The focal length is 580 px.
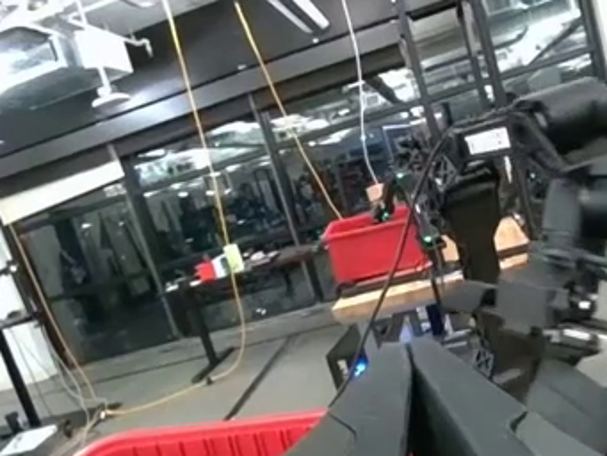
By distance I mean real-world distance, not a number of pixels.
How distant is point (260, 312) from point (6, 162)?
248.1cm

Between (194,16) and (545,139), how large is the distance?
478.4cm

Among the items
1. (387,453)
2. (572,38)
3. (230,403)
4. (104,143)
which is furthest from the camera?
(104,143)

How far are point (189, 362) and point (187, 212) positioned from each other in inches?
49.41

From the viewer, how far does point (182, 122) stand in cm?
492.1

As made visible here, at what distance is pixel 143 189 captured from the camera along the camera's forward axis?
16.535 feet

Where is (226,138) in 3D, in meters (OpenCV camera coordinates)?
(-0.612, -0.726, 4.866)

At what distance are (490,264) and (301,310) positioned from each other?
4.25 m

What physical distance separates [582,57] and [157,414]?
13.277 ft

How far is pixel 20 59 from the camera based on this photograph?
4.23m

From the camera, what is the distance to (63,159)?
509.9 centimetres

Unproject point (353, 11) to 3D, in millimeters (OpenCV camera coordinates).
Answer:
(393, -1650, 4514)

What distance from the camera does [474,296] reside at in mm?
477

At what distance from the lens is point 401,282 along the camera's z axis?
2153 mm

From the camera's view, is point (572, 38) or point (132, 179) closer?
point (572, 38)

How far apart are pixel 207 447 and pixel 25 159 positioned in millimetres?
5036

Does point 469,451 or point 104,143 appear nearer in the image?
point 469,451

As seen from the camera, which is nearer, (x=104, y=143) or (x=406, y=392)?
(x=406, y=392)

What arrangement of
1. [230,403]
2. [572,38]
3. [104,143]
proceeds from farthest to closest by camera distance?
[104,143], [572,38], [230,403]

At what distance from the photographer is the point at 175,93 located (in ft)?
16.05

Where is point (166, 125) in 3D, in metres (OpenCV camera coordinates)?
(-1.113, -0.832, 4.945)

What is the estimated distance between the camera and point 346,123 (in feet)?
15.18

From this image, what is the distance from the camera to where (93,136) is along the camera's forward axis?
502.5 centimetres
